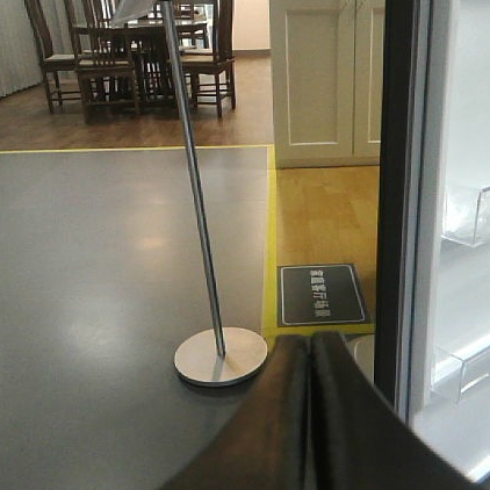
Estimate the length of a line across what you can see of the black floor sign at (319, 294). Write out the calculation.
Actual span ≈ 28.7 cm
Endpoints: (279, 296), (360, 293)
Apparent span = √((360 - 279)² + (296 - 293)²) = 81 px
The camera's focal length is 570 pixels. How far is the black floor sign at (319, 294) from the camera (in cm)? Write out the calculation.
Depth = focal length × actual span / apparent span = 570 × 28.7 / 81 = 202.0 cm
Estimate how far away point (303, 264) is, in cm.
225.9
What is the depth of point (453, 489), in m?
0.07
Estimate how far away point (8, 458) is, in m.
1.35
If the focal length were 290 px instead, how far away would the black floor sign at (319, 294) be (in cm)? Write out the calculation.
Depth = focal length × actual span / apparent span = 290 × 28.7 / 81 = 102.8 cm
